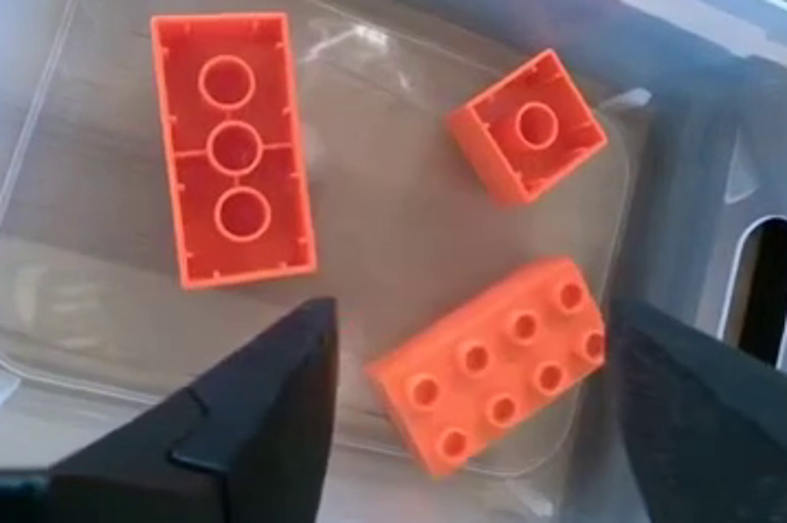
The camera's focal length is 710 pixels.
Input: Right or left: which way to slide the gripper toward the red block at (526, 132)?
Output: right
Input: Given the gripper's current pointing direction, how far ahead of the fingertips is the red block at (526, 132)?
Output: around 10.1 centimeters
